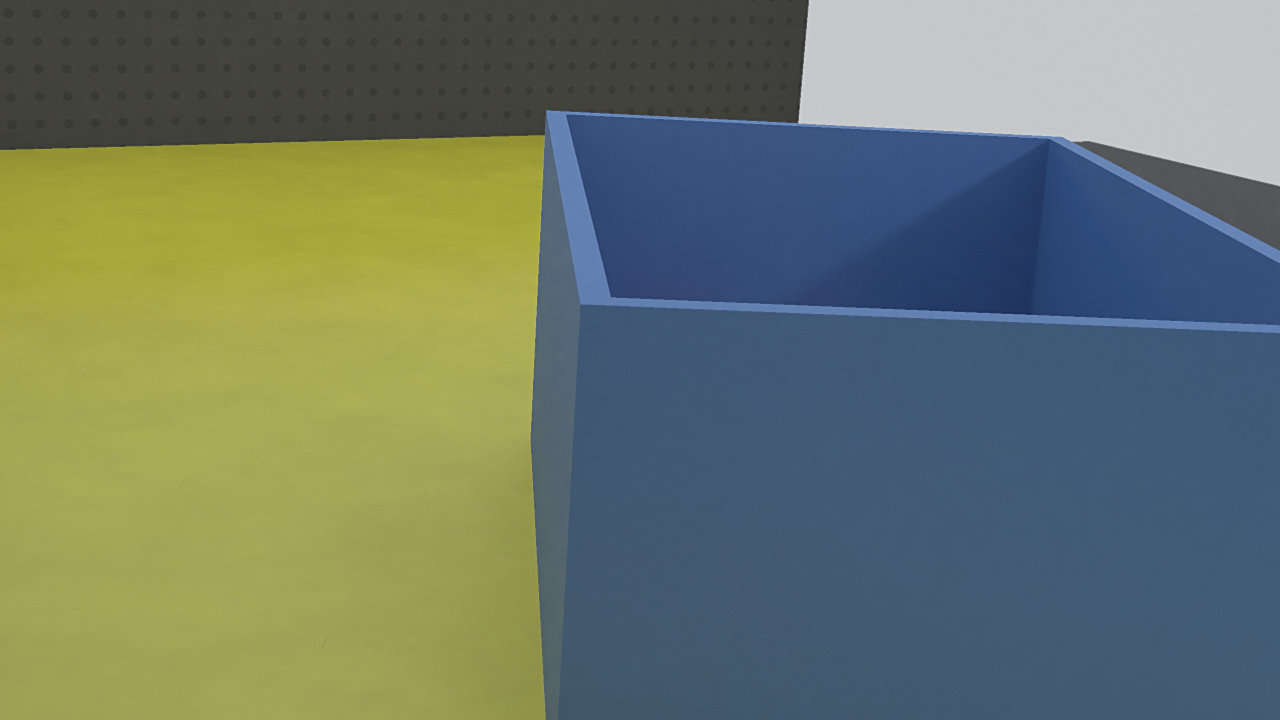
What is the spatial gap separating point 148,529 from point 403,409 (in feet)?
0.68

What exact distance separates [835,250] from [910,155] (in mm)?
60

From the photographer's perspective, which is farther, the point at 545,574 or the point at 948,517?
the point at 545,574

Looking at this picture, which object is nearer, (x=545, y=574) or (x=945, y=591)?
(x=945, y=591)

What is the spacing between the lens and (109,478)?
2.708ft

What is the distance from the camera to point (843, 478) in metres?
0.53

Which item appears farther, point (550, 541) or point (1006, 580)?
point (550, 541)

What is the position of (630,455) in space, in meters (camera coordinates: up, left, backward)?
(-0.028, 0.003, -0.521)

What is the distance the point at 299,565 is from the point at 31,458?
18.4 cm

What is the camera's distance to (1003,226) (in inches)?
35.27

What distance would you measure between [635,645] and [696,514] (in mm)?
46

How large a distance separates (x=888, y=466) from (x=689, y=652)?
0.08 m

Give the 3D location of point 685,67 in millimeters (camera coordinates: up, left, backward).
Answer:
(319, -50, -1940)

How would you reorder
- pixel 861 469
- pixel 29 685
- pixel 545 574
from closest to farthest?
1. pixel 861 469
2. pixel 29 685
3. pixel 545 574

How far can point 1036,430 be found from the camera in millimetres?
529

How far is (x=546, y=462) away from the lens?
0.70 meters

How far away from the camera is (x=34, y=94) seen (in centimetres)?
160.3

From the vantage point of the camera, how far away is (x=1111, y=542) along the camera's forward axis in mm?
541

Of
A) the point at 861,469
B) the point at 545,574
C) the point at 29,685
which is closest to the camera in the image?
the point at 861,469

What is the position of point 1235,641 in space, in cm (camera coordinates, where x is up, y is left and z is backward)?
(-8.8, -18.6, -55.4)

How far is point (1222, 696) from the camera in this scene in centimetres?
55.9

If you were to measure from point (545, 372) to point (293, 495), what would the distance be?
0.493ft

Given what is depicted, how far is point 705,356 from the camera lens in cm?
51.5
